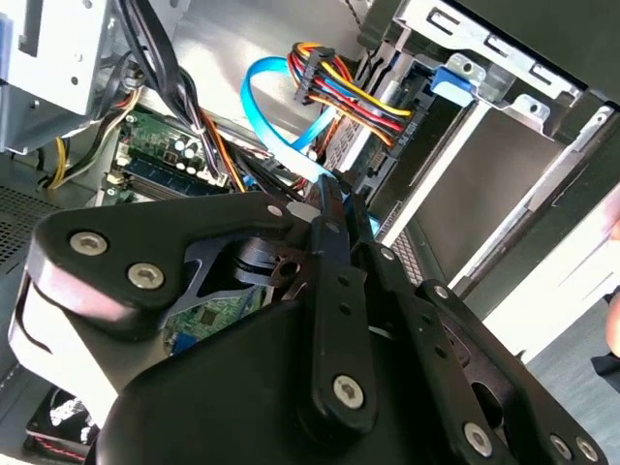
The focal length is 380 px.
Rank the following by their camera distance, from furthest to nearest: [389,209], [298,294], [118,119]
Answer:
1. [118,119]
2. [389,209]
3. [298,294]

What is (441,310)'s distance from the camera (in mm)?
110

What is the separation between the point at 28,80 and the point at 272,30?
0.18 m

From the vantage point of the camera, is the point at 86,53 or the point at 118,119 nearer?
the point at 86,53

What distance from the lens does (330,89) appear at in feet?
0.54

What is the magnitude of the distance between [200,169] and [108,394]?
27.7 centimetres

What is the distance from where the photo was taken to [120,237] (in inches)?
2.98

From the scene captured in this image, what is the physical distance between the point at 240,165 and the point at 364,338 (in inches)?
8.58

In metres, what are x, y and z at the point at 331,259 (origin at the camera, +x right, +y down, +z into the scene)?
(0.006, 0.008, 0.101)

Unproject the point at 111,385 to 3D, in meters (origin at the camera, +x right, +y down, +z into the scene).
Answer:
(-0.032, 0.025, 0.061)

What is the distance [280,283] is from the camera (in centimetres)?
11.1

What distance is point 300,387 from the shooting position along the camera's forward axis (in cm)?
6.6

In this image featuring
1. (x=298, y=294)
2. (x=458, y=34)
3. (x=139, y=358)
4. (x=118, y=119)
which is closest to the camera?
(x=139, y=358)

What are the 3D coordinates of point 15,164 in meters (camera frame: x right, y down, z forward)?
(-0.258, -0.058, 0.333)

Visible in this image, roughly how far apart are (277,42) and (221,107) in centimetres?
6.9

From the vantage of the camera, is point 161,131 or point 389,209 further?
point 161,131

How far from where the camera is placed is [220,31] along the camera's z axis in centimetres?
29.0

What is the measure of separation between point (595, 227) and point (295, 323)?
41.1cm

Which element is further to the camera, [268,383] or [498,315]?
[498,315]

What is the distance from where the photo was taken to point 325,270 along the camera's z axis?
0.305ft

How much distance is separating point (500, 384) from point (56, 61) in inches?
7.48

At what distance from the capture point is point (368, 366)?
7.1 cm

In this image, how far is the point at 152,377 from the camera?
2.33 inches
